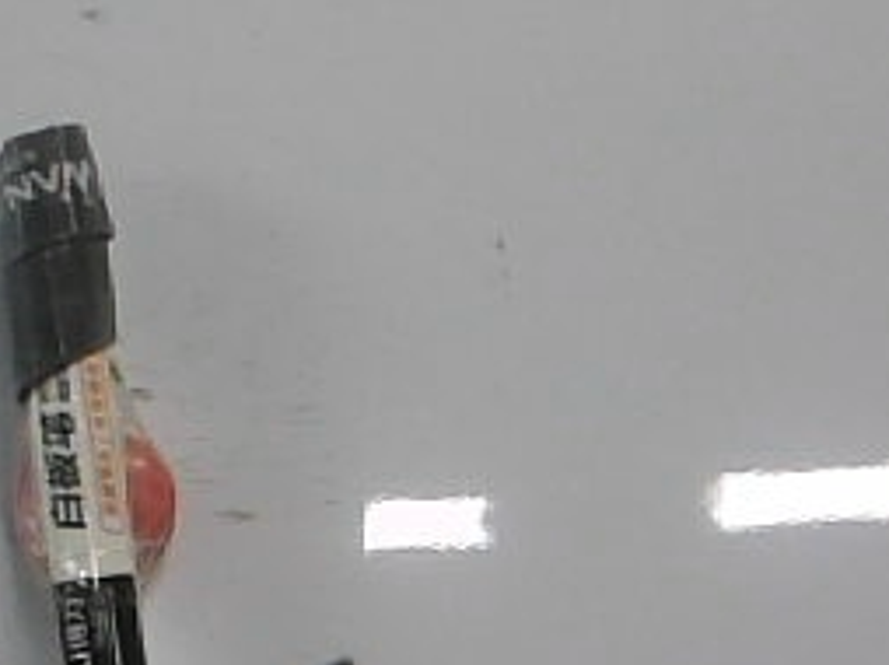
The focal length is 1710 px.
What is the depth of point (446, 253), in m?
0.334
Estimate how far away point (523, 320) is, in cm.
33.3
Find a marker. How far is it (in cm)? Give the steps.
Pixel: (54, 232)
Opposite edges: (33, 495), (127, 485)
Span in pixels = √((127 - 33)² + (495 - 485)²) = 95 px
Real span ≈ 1.7 cm
Depth = focal length × real span / span in pixels = 1710 × 1.7 / 95 = 30.6 cm
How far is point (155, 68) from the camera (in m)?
0.336
